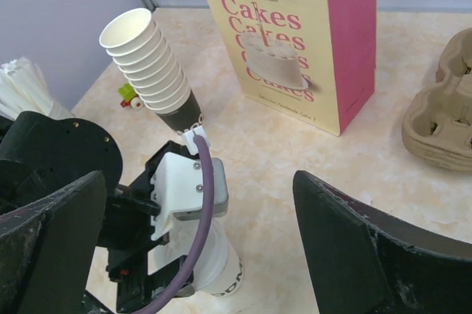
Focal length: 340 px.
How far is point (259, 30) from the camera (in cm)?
47.1
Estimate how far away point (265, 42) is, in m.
0.48
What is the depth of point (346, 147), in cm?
51.9
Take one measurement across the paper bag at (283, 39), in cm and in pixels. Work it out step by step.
Real size: about 22.6 cm
Opposite edges: (224, 39), (375, 39)
Size in the image = 375 - 224 = 151 px
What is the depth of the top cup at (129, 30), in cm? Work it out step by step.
Real size: about 8.4 cm
Opposite edges: (105, 47), (152, 16)
Size in the image = sqrt((152 - 105)^2 + (47 - 16)^2) = 56 px
Distance from the camera = focal length * real size / size in the image = 340 * 8.4 / 56 = 51.0 cm
